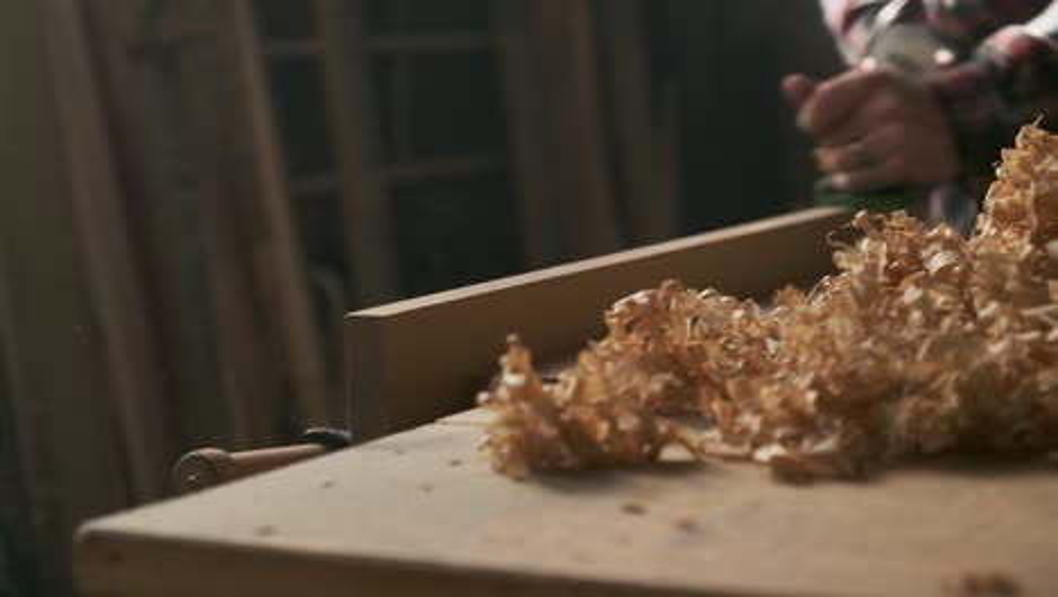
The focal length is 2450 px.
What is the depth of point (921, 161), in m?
2.098
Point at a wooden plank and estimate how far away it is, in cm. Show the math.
Location: (550, 313)
Opposite edges: (351, 381), (844, 218)
Span in pixels = sqrt((844 - 351)^2 + (381 - 218)^2) = 519 px
True span: about 35.0 cm
Depth = focal length * true span / span in pixels = 2450 * 35.0 / 519 = 165.2 cm
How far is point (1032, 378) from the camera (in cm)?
135.0
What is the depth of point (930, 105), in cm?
212.3
